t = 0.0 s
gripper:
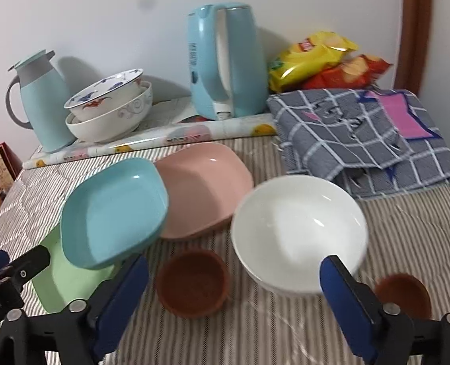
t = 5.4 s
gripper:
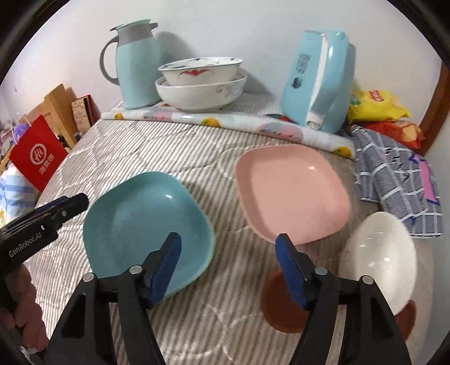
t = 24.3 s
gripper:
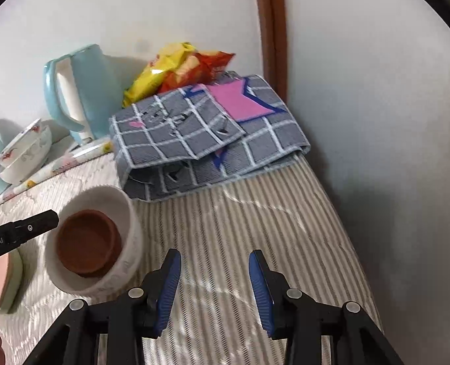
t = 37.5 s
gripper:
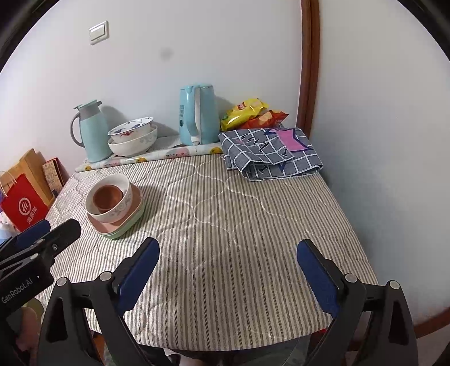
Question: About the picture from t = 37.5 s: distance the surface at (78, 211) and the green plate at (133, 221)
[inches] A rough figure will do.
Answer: Around 9 inches.

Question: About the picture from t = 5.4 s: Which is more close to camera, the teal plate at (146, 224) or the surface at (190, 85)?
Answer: The teal plate at (146, 224).

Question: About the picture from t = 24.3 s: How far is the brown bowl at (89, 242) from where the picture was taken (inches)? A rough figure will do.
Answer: Around 7 inches.

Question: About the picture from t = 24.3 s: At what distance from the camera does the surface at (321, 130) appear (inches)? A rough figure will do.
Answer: Around 16 inches.

